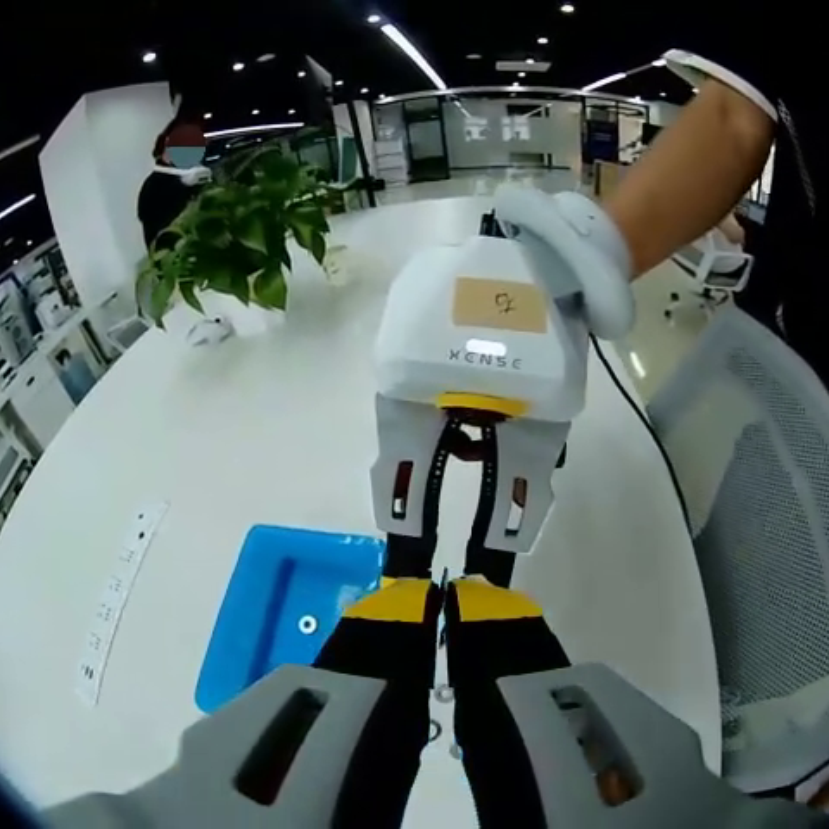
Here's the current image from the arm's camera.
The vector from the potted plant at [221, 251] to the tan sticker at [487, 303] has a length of 22 in.
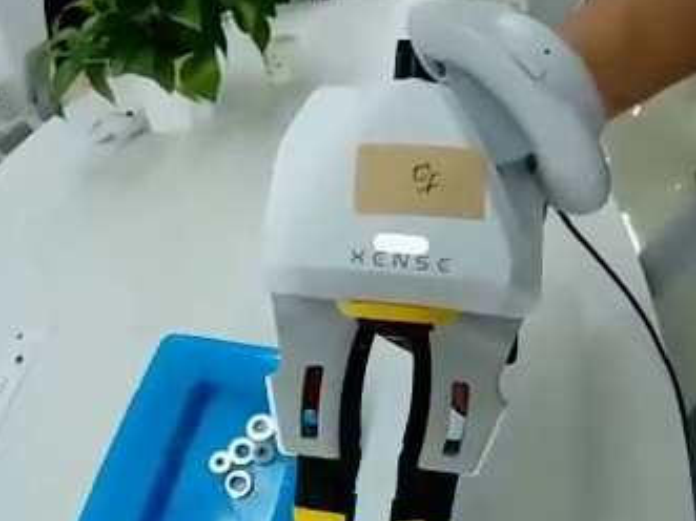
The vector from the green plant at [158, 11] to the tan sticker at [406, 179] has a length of 21 in.
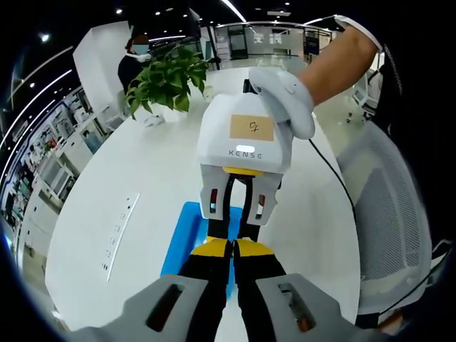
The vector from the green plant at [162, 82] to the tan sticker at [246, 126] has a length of 20 in.
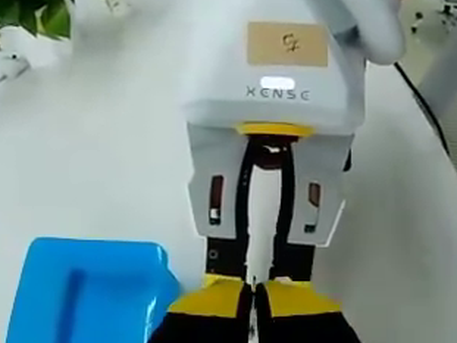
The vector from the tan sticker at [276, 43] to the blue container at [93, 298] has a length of 9 in.
